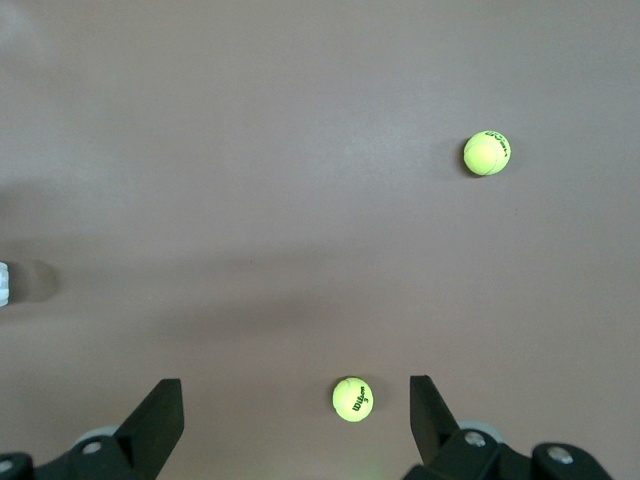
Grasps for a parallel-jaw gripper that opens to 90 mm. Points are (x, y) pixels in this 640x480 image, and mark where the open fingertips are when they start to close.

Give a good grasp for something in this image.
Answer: [[480, 125], [487, 181]]

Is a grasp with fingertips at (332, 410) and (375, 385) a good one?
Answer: Yes

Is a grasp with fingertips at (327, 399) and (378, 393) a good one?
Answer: Yes

